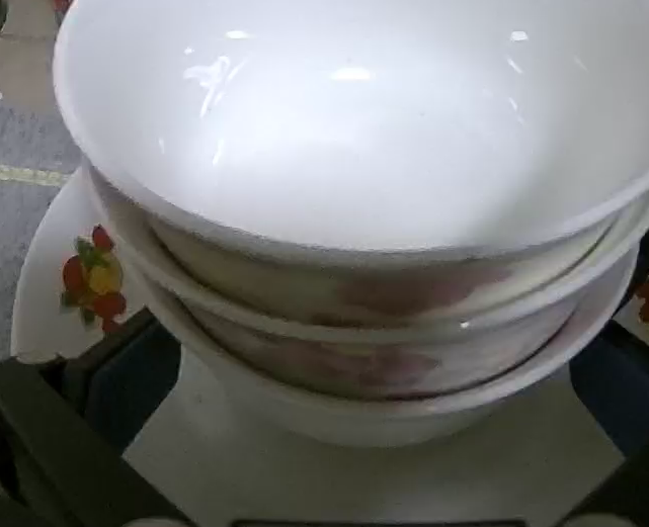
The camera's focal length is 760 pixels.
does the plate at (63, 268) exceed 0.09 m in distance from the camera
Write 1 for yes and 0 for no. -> 1
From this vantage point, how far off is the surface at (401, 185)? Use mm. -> about 154 mm
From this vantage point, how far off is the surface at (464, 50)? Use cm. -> about 15.6 cm
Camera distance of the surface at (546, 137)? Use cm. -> about 14.9 cm
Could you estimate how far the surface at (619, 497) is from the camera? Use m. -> about 0.066 m
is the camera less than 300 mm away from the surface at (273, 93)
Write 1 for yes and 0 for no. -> 1
